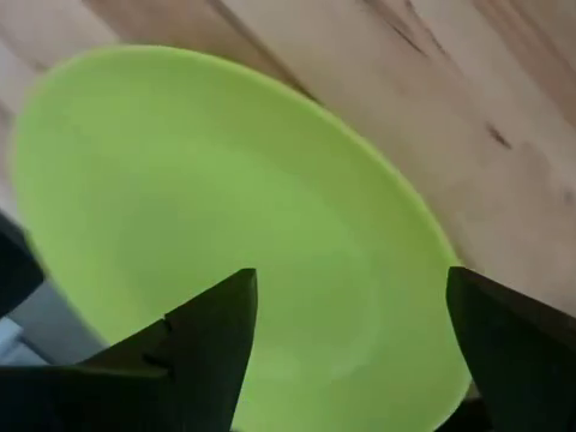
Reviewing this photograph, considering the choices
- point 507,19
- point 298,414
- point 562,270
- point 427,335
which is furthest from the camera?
point 298,414

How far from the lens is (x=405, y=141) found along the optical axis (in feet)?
0.470

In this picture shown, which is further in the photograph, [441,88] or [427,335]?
[427,335]

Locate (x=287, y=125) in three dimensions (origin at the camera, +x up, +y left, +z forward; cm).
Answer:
(3.6, 0.0, 15.4)

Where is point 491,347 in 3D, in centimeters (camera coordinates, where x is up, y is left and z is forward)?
(-2.8, -4.4, 8.0)

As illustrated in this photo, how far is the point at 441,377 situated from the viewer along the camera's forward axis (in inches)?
7.79

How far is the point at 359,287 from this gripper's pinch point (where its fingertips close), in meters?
0.091

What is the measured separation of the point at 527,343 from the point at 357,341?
0.527ft

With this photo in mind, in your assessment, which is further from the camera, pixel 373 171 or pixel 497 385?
pixel 373 171

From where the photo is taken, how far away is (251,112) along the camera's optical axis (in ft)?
0.512

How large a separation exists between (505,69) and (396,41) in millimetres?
36

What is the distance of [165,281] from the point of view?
259 mm

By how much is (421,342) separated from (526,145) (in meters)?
0.116

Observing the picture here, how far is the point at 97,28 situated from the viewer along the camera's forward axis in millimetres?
171

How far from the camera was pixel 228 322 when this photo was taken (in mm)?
81

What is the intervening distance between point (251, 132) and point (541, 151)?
109mm

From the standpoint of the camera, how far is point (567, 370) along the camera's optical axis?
58 millimetres

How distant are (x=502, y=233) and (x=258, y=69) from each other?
0.379 ft

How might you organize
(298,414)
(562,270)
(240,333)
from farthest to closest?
(298,414) > (562,270) > (240,333)

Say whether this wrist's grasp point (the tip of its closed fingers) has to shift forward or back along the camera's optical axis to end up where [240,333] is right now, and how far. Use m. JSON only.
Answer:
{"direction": "back", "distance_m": 0.020}

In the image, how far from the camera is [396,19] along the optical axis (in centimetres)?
12.2

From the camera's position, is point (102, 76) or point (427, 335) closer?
point (102, 76)

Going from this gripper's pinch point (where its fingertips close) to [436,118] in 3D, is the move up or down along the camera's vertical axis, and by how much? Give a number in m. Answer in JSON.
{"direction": "up", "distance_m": 0.054}

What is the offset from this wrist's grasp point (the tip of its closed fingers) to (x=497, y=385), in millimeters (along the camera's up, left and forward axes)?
(-17, -24, -30)

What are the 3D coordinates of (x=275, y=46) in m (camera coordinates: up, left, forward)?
(0.062, 0.004, 0.144)

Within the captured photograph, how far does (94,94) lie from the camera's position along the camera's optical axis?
0.176 meters

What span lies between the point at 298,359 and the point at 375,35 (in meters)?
0.201
